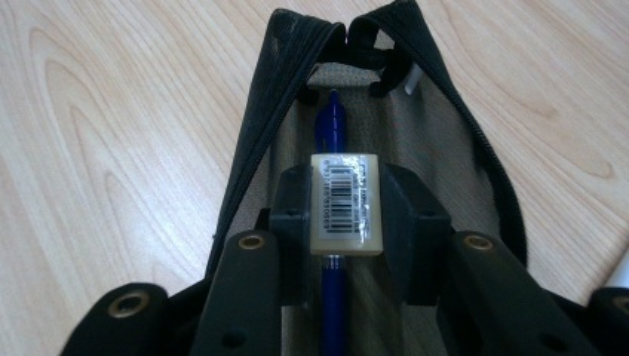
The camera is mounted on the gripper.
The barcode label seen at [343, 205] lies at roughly 10 cm from the camera.
